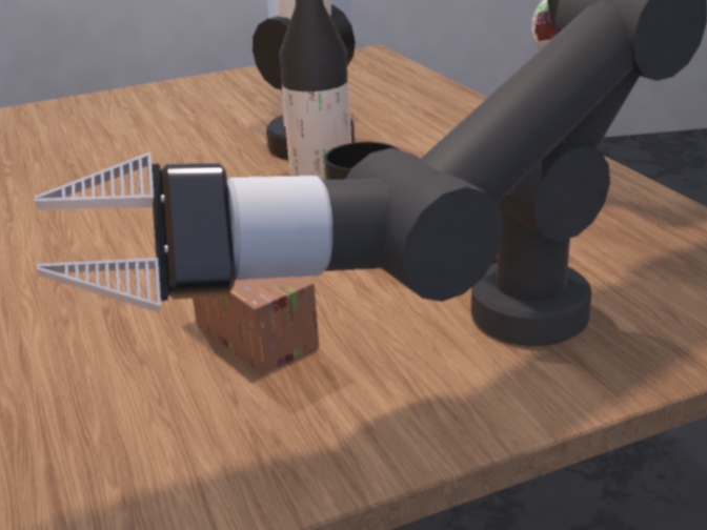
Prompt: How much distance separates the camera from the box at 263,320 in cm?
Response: 73.6cm

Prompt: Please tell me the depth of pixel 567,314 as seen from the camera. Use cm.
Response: 76.3cm

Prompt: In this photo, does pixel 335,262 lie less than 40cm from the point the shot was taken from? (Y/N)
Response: N

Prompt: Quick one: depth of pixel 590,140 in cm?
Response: 72.4cm

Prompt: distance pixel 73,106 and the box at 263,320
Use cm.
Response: 89.4cm

